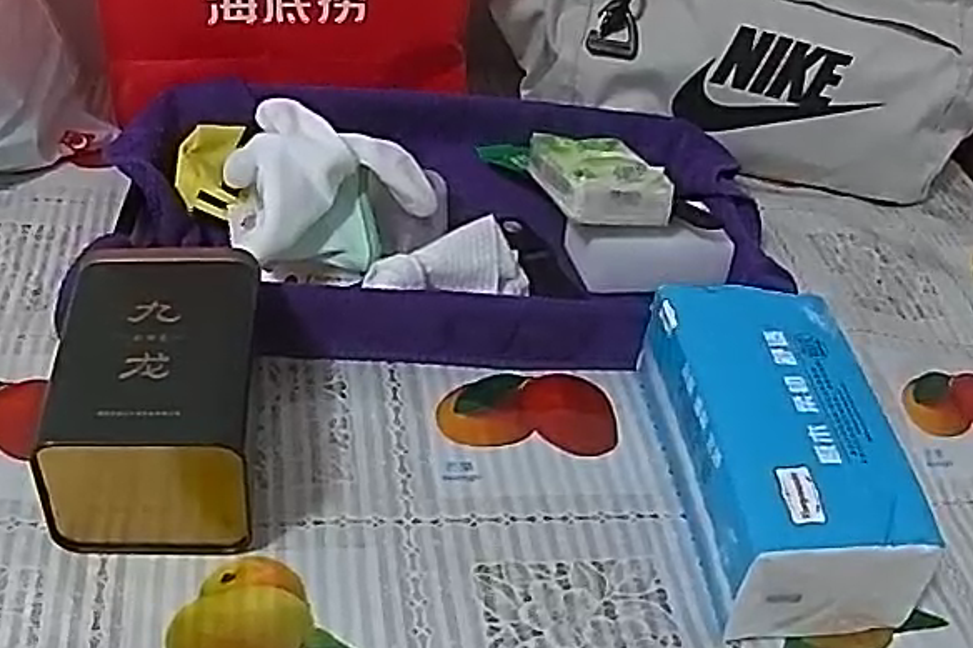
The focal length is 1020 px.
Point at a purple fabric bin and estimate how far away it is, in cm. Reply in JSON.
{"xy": [462, 324], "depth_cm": 46.7}
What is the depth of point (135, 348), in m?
0.390
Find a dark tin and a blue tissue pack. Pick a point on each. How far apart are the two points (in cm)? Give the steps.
Dark tin: at (154, 398), depth ≈ 37.1 cm
Blue tissue pack: at (787, 457), depth ≈ 36.6 cm
Difference across the image ≈ 24.0 cm
Depth difference = 37.1 - 36.6 = 0.5 cm
Straight-line distance = sqrt(difference across the image^2 + depth difference^2) = sqrt(24.0^2 + 0.5^2) = 24.0 cm
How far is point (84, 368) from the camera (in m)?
0.384
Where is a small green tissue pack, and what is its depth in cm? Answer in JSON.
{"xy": [603, 182], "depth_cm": 47.8}
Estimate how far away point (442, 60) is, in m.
0.601
